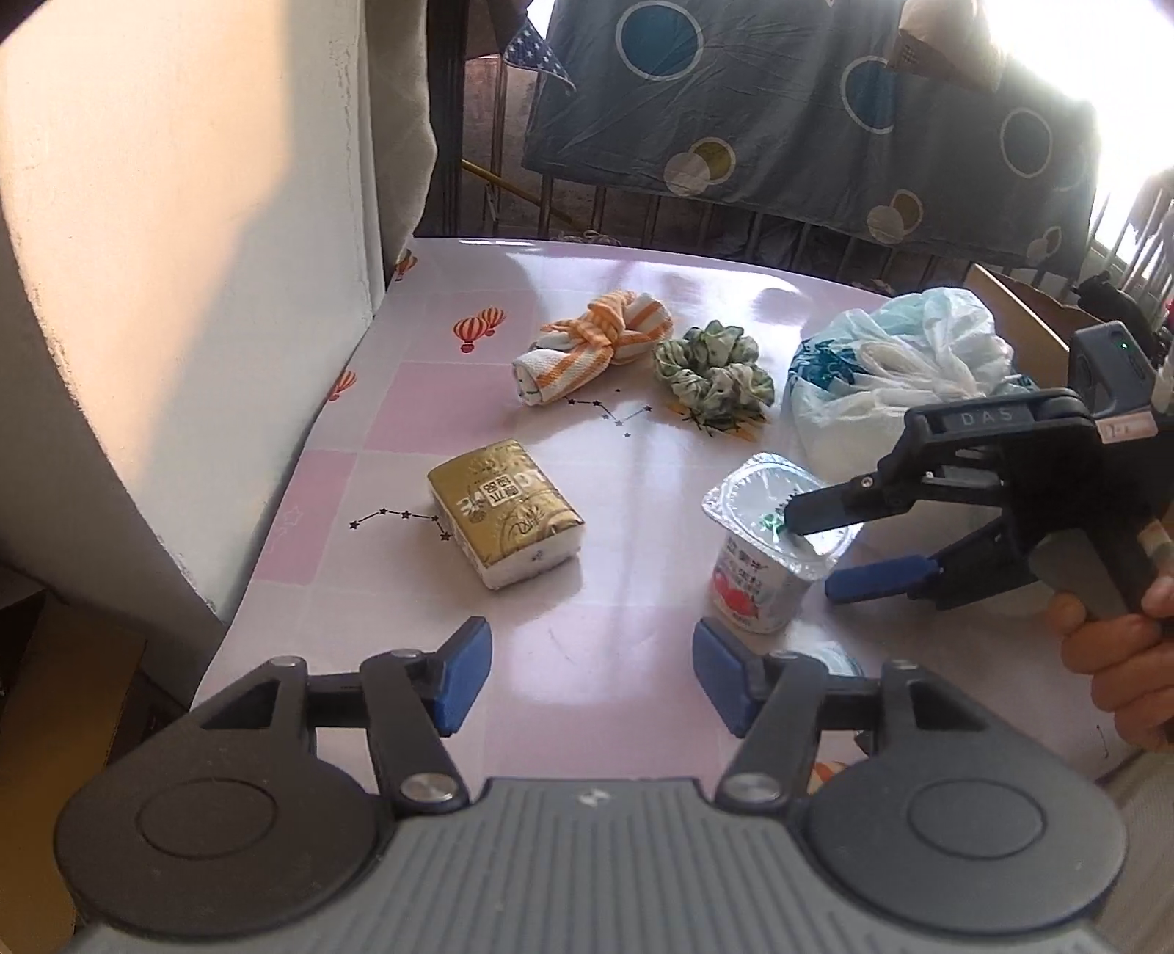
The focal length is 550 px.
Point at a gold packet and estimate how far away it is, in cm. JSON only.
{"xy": [511, 521], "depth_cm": 26.5}
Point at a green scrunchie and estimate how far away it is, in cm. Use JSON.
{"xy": [711, 372], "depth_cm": 37.2}
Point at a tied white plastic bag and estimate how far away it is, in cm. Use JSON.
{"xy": [931, 346], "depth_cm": 30.8}
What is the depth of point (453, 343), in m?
0.416
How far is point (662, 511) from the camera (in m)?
0.316
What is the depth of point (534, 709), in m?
0.227
